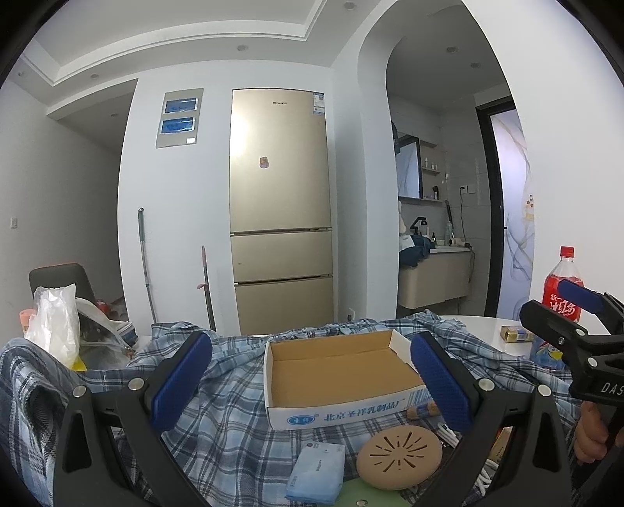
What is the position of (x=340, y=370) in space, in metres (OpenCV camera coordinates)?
(0.047, 0.178, 0.368)

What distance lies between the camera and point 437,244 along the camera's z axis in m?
2.02

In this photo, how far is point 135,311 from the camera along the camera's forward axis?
4.685 feet

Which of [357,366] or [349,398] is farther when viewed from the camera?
[357,366]

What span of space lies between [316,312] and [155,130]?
174.2 cm

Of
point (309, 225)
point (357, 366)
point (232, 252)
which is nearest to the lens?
point (357, 366)

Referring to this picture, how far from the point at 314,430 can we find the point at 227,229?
1.52m

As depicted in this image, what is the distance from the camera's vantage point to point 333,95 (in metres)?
1.62

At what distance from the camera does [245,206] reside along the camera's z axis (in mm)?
1117

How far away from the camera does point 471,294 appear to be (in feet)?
6.18

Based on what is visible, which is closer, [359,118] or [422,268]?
[359,118]

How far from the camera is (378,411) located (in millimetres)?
244

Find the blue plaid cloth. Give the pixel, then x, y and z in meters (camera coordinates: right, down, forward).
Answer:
(229, 410), at (-0.107, 0.192, 0.257)

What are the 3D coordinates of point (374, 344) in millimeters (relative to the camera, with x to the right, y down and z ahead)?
(119, 154, 427)

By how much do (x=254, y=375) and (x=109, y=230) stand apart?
3579mm

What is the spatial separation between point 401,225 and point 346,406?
56.36 inches

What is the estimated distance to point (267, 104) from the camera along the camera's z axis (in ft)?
3.50

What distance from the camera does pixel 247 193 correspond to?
1111 mm
